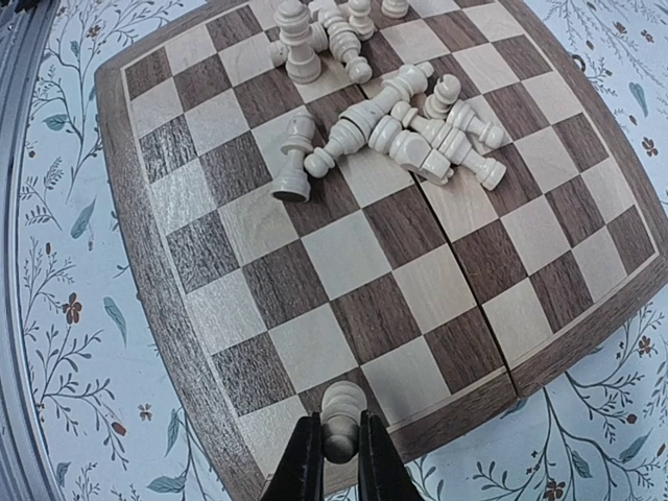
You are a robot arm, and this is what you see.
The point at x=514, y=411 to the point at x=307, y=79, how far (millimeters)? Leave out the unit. 205
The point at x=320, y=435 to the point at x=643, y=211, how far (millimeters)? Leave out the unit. 206
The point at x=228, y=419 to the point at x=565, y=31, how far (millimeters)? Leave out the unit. 340
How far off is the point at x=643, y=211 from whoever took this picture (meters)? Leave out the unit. 0.151
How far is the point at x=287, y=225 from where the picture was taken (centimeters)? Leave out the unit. 15.7
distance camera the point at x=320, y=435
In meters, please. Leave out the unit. 0.080
